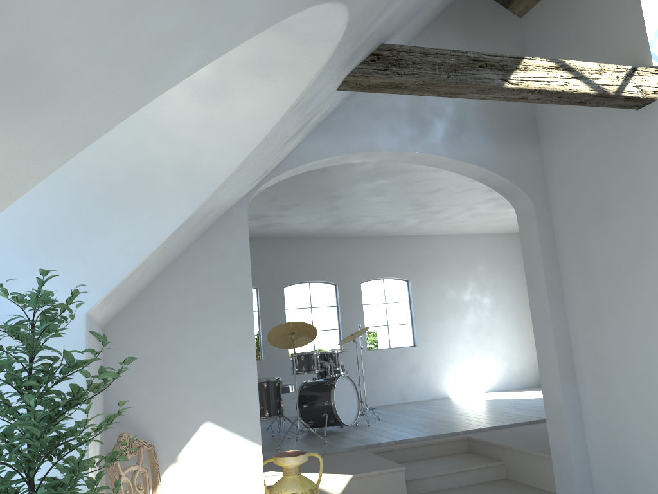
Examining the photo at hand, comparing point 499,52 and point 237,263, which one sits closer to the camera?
point 237,263

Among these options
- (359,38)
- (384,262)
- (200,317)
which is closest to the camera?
(359,38)

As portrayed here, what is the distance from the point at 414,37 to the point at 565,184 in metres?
1.83

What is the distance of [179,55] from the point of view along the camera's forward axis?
3.46ft

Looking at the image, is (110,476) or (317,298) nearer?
(110,476)

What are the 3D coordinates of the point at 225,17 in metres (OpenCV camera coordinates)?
(-0.20, -0.44, 1.08)

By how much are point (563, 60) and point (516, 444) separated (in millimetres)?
3636

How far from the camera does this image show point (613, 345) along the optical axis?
4.48 metres

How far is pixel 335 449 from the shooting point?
5.93m

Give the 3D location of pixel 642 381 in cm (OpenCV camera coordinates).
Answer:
(233, 100, 423)

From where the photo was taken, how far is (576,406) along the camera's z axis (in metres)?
4.82

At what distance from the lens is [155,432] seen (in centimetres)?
379

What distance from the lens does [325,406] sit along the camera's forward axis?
6979mm

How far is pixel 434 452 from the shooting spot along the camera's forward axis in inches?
240

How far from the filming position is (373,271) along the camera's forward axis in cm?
1012

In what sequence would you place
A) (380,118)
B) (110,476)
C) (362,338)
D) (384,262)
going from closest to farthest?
(110,476)
(380,118)
(362,338)
(384,262)

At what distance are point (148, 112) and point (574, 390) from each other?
4138 mm

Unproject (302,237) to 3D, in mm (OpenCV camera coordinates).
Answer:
(-446, -171, 9769)

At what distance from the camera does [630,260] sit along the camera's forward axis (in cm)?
431

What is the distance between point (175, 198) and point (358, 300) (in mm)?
7319

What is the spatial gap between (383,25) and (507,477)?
4560 mm

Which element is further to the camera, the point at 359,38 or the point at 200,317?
the point at 200,317

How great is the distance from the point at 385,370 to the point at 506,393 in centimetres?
217
